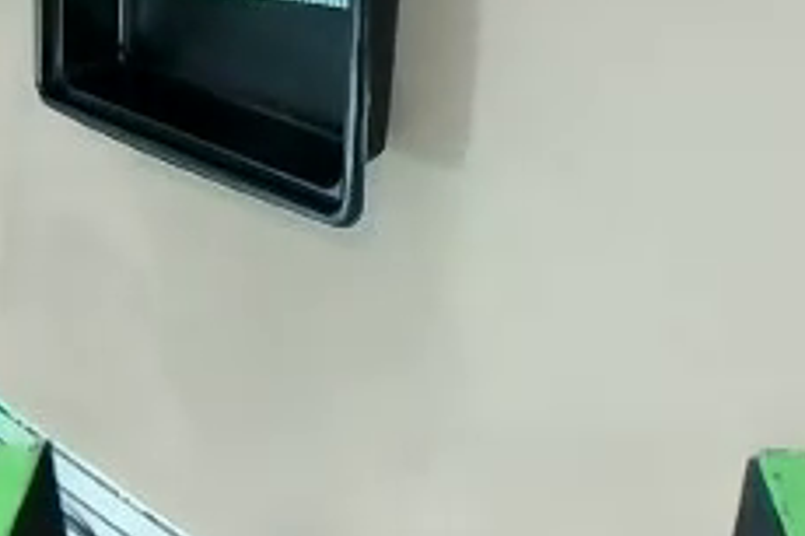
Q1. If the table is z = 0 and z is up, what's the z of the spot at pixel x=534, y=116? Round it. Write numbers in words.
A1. Zero centimetres

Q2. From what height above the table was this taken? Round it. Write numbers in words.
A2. Twenty-seven centimetres

